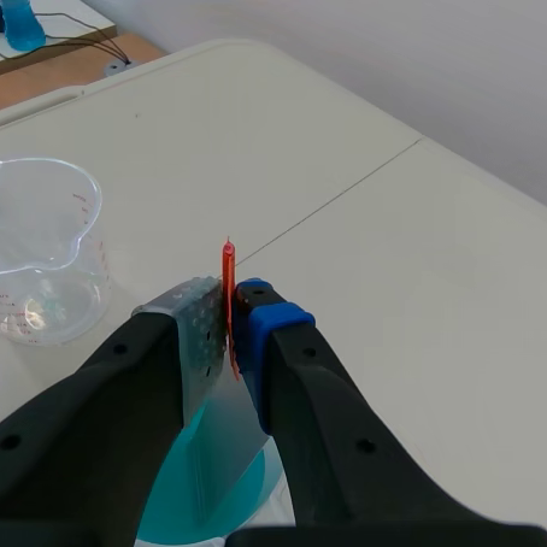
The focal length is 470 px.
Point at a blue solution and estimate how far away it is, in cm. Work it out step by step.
Pixel: (24, 35)
Opposite edges: (5, 27), (37, 22)
Span in pixels = √((37 − 5)² + (27 − 22)²) = 32 px
Physical span ≈ 5.8 cm
Distance from the camera = focal length × physical span / span in pixels = 470 × 5.8 / 32 = 85.2 cm
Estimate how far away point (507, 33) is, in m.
0.50
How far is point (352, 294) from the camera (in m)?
0.35
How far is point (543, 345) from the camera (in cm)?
34.4
